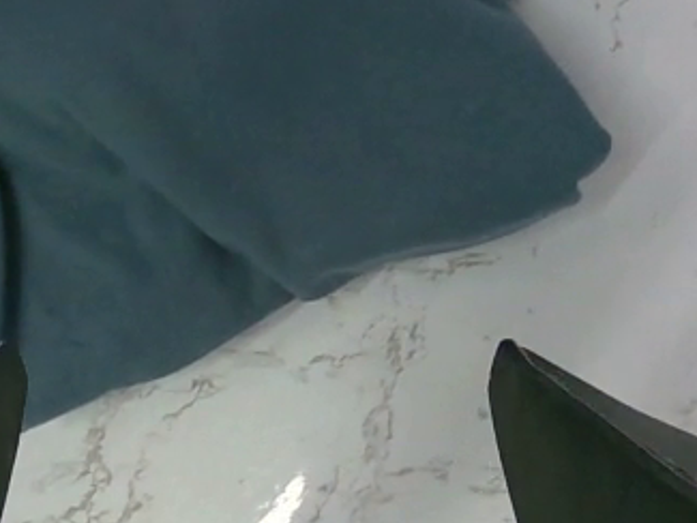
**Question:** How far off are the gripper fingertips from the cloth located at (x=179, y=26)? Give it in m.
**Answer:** 0.146 metres, roughly.

